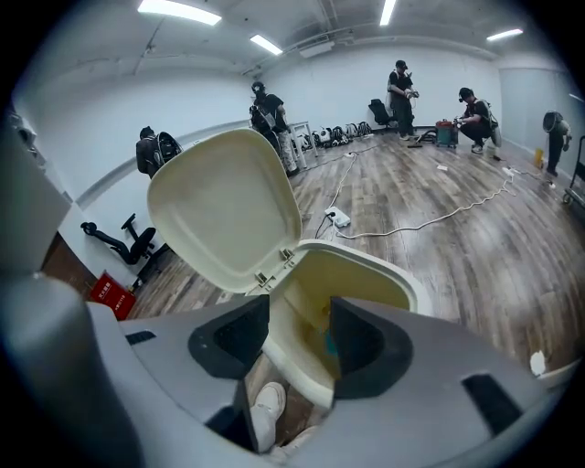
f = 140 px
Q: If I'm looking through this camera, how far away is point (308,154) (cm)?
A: 336.3
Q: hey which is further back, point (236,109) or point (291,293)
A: point (236,109)
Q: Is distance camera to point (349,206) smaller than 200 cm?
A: Yes
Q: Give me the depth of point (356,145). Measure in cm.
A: 274.9
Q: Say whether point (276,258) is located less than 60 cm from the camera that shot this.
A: Yes
